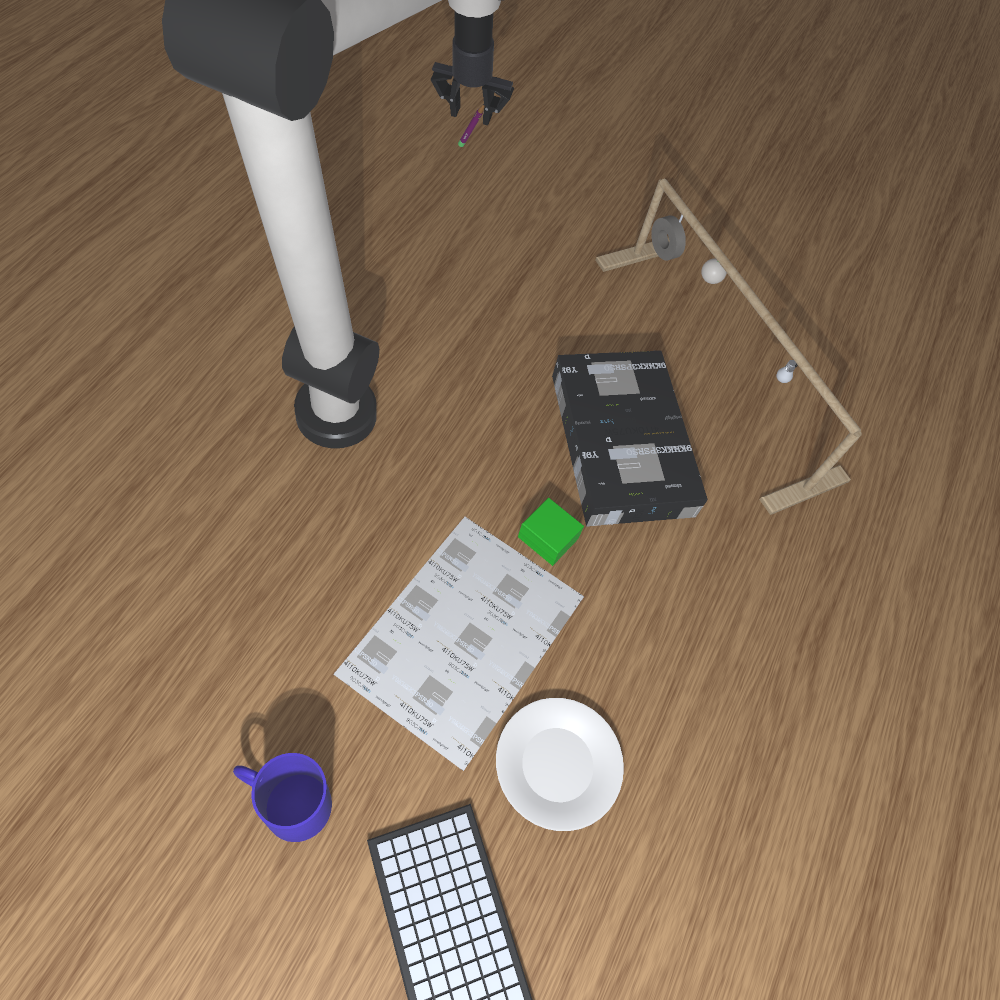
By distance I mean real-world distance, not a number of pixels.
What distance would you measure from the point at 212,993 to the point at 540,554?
66.0cm

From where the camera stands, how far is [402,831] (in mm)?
980

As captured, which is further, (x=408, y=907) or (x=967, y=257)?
(x=967, y=257)

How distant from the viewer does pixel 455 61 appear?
3.835ft

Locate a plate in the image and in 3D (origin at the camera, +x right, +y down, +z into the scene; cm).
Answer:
(559,764), at (7.6, 33.8, 105.1)

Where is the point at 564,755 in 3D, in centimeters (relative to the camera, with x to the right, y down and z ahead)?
(8.3, 32.9, 105.7)

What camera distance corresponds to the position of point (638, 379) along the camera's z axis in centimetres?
130.7

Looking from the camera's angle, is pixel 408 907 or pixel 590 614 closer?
pixel 408 907

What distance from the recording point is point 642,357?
4.364ft

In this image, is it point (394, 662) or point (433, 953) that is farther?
point (394, 662)

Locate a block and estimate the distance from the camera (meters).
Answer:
[550,531], 1.167 meters

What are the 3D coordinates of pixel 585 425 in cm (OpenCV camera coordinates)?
(13.0, -11.3, 125.0)

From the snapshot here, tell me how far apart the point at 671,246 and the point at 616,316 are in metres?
0.147

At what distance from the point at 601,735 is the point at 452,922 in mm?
287

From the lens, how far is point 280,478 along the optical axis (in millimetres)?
1206

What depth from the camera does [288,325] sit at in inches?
52.96

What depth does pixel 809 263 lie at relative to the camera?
61.84 inches

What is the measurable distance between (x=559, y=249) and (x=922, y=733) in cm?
98.8

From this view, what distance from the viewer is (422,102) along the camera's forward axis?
1.662 m
